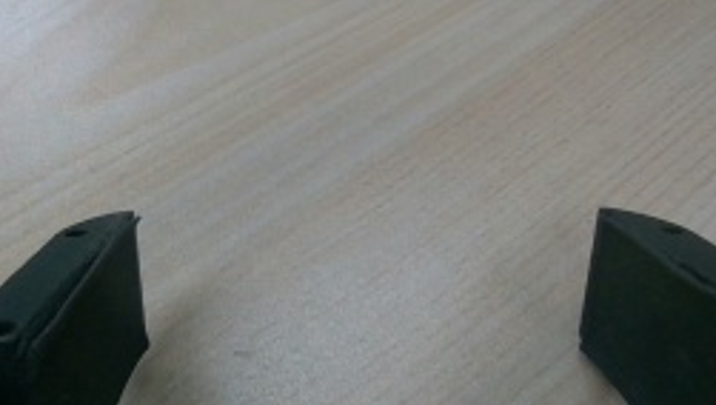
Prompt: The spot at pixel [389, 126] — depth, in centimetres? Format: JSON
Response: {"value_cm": 13.4}

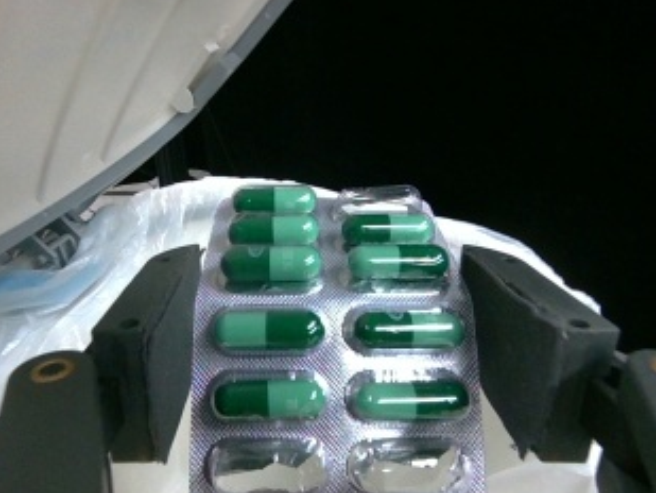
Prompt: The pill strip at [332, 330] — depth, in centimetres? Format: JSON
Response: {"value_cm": 8.7}

